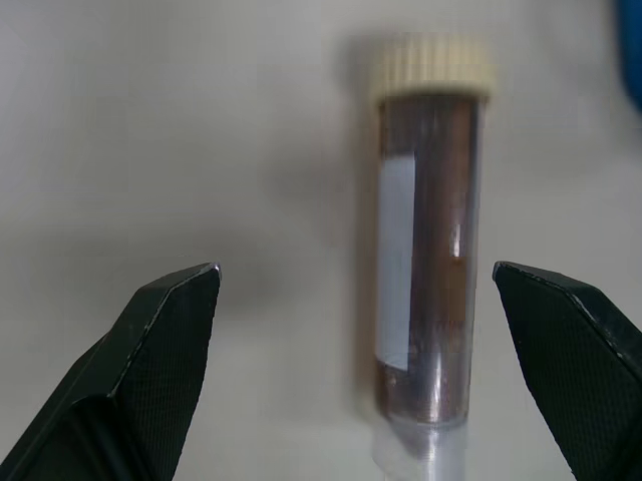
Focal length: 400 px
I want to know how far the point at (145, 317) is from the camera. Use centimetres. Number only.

6.6

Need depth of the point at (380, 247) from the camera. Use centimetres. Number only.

11.9

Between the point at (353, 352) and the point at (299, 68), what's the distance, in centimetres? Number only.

9.5

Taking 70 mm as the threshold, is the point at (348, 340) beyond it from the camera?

Yes.

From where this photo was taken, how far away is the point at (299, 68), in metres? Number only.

0.127

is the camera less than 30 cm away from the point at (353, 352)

Yes.

